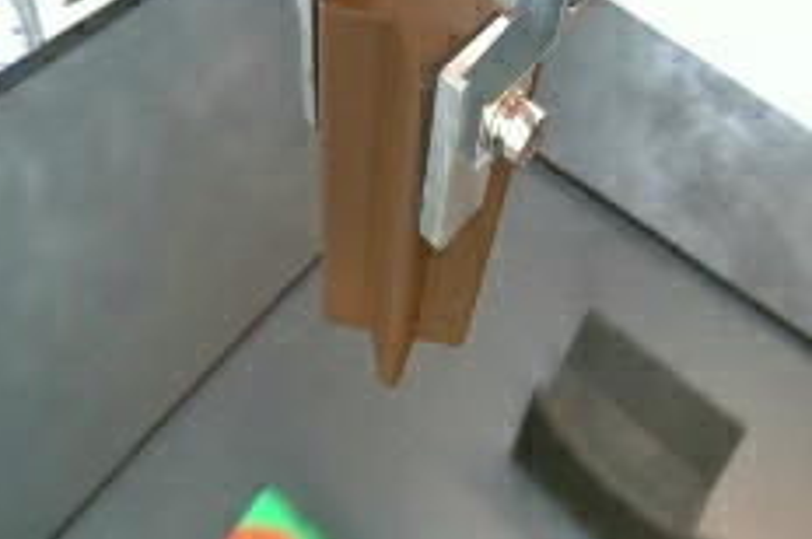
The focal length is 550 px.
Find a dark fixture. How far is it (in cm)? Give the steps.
Location: (635, 442)
Endpoints: (538, 389), (702, 515)
Size in pixels = √((702 − 538)² + (515 − 389)²) = 207 px
Real size ≈ 14.2 cm
Depth = focal length × real size ÷ size in pixels = 550 × 14.2 ÷ 207 = 37.7 cm
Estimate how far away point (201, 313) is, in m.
0.442
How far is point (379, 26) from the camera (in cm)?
13.2
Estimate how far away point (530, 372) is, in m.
0.442
